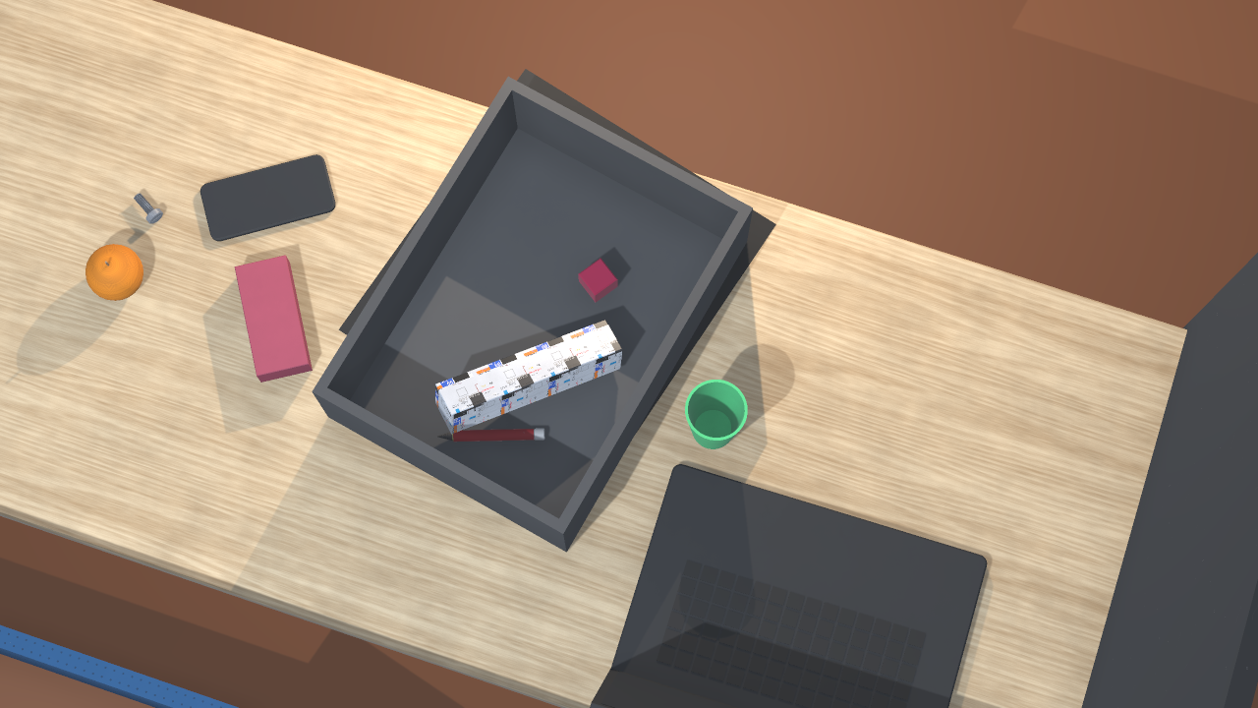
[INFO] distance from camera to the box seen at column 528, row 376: 2.22 metres
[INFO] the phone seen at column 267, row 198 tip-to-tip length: 0.14 metres
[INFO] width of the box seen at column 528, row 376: 0.05 metres
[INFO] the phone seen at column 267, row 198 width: 0.07 metres
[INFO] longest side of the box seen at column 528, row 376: 0.21 metres
